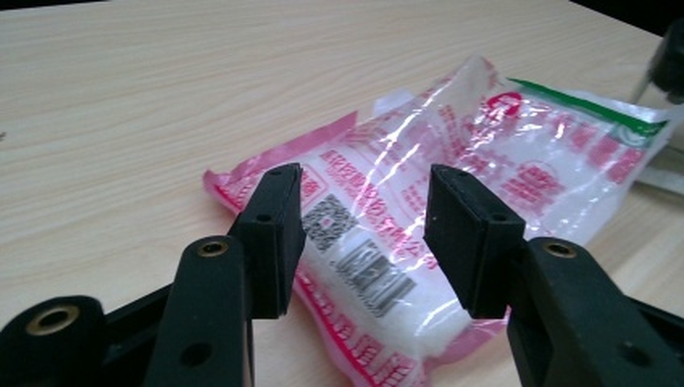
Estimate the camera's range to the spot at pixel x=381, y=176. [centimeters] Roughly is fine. 17 cm
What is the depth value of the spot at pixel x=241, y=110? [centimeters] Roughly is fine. 27 cm
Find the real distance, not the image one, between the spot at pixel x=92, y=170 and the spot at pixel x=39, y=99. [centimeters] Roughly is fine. 10 cm
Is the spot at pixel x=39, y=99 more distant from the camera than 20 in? No
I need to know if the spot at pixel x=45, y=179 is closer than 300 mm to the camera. Yes
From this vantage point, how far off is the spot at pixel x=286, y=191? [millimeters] 92 mm
